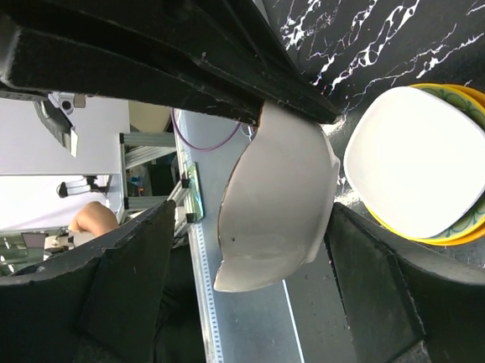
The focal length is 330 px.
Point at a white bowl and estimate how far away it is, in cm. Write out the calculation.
Position in the image: (419, 159)
Edge pixels: (362, 119), (472, 205)
Size in pixels = √((472 - 362)² + (205 - 119)²) = 140 px
Real size ≈ 10.2 cm
Distance = focal length · real size / size in pixels = 330 · 10.2 / 140 = 24.0 cm
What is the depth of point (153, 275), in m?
0.118
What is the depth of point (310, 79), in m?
0.500
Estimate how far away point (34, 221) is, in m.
2.953
